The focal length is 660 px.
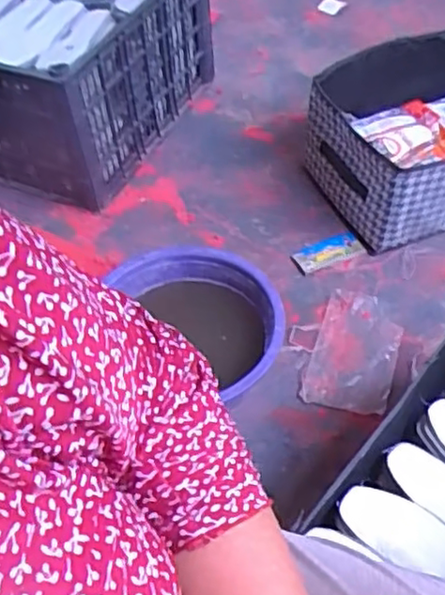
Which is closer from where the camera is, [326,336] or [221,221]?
[326,336]

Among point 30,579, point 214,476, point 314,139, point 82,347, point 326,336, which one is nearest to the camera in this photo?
point 30,579

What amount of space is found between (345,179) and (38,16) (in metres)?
0.686

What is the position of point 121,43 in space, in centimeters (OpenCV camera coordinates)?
(-18.2, -45.8, 126.8)

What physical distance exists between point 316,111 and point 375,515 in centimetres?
78.1

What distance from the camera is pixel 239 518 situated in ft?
1.172

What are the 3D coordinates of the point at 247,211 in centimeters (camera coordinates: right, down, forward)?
(4.9, -16.4, 129.9)

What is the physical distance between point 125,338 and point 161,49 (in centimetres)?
117.7

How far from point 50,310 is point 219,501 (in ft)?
0.479

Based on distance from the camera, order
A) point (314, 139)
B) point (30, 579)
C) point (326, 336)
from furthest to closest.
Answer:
point (314, 139) → point (326, 336) → point (30, 579)

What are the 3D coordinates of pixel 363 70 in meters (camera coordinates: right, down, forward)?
(0.264, -0.419, 1.267)

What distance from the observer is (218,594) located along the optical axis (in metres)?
0.332

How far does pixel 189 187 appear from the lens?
4.484ft

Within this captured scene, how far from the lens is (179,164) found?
1.419 metres

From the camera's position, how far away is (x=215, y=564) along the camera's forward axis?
33.7 centimetres

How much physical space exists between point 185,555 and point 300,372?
68.2 cm

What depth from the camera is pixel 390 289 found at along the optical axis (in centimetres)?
109.5

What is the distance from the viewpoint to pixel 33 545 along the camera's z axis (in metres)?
0.258

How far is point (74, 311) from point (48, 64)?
1005 millimetres

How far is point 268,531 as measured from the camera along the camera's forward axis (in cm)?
35.8

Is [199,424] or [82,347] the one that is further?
[199,424]

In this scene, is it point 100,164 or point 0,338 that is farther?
point 100,164

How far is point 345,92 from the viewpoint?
1.306 m
